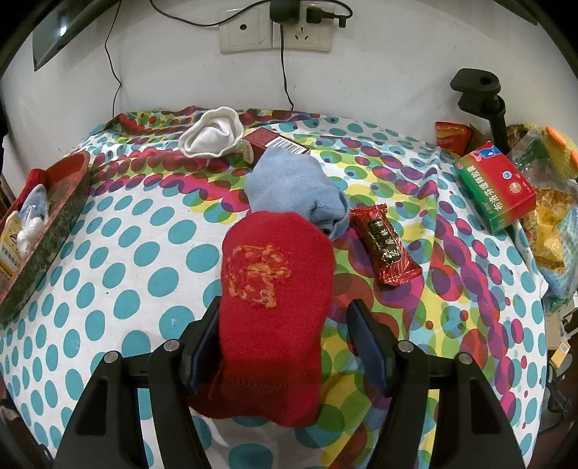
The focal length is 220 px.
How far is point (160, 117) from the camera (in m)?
0.33
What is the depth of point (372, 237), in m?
0.14
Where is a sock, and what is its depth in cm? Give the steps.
Position in the image: (277, 259)
Endpoints: (219, 311), (323, 323)
Apparent size = sqrt((323 - 219)^2 + (323 - 311)^2) = 105 px
Physical size: about 4.1 cm
Distance = focal length * physical size / apparent size = 220 * 4.1 / 105 = 8.6 cm
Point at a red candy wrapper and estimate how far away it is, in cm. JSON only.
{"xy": [394, 267], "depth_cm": 12.7}
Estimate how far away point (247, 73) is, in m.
0.27
